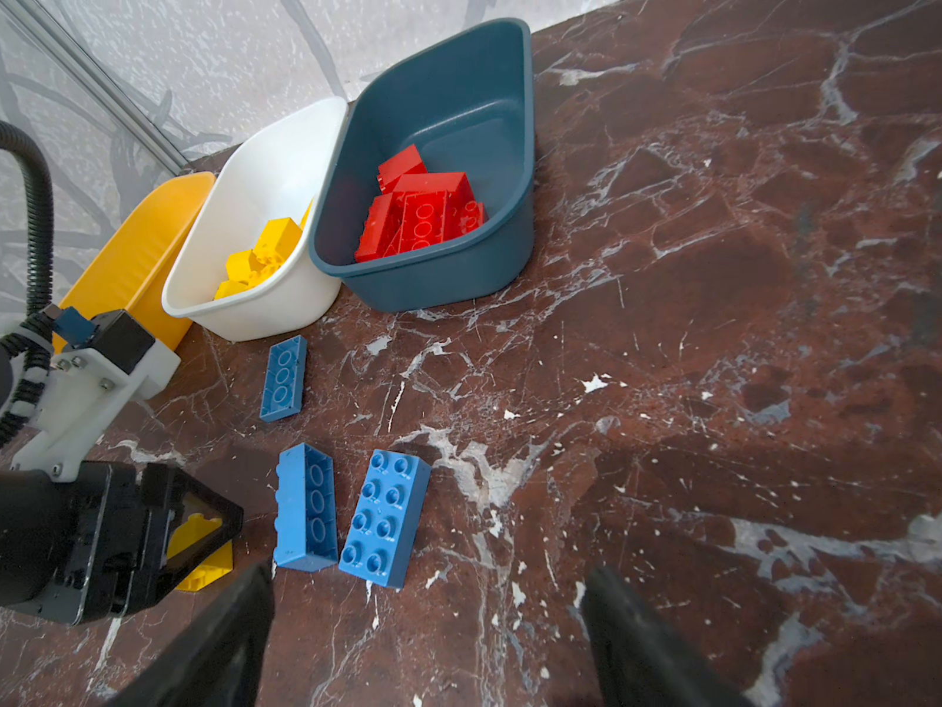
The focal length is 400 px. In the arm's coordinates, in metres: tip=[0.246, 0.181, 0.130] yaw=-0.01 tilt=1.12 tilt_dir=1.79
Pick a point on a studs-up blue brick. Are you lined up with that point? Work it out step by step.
Studs-up blue brick: pixel (384, 521)
Where the gripper would land if it went straight down: (530, 615)
Error right in the image ≈ -0.066 m
Error up in the image ≈ 0.040 m
Image right, in the arm's axes = (cos(yaw), sin(yaw)) = (cos(-0.01), sin(-0.01)) = (1.000, -0.010)
Image up, in the arm's axes = (-sin(yaw), cos(yaw)) = (0.010, 1.000)
Move = error right · image right + error up · image up = -0.066 · (1.000, -0.010) + 0.040 · (0.010, 1.000) = (-0.066, 0.041) m
New position = tip + move = (0.246, 0.181) + (-0.066, 0.041) = (0.180, 0.222) m
Length of the move = √((-0.066)² + 0.041²) = 0.078 m
Lined up (within 0.02 m)? 0.078 ≥ 0.02, so no
